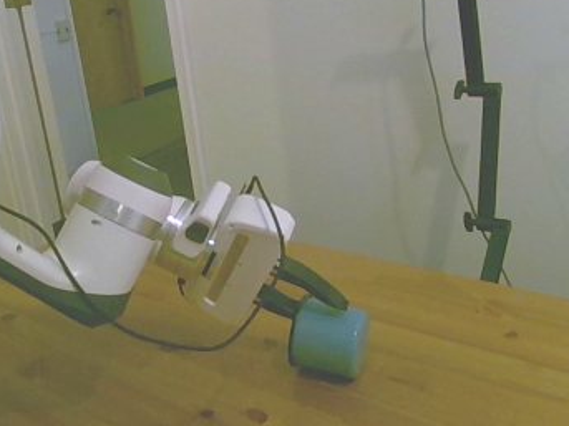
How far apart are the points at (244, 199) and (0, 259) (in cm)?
26.8
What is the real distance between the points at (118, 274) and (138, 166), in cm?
11.1
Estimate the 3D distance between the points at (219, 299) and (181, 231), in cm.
12.0
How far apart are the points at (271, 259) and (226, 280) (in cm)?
7.8
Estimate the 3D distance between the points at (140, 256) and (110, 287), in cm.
4.3
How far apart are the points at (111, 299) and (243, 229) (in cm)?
15.8
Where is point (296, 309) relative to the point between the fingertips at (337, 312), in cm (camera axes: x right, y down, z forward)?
-4.8, -0.1, 1.1
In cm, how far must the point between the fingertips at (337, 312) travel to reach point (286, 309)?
6.1
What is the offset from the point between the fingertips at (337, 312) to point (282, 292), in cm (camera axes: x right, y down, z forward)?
-6.3, -1.8, 2.2
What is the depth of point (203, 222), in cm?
71.4
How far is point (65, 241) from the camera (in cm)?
66.7
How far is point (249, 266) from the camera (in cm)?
75.1
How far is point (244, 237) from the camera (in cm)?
73.0
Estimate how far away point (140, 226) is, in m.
0.665
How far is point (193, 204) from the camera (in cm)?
77.3
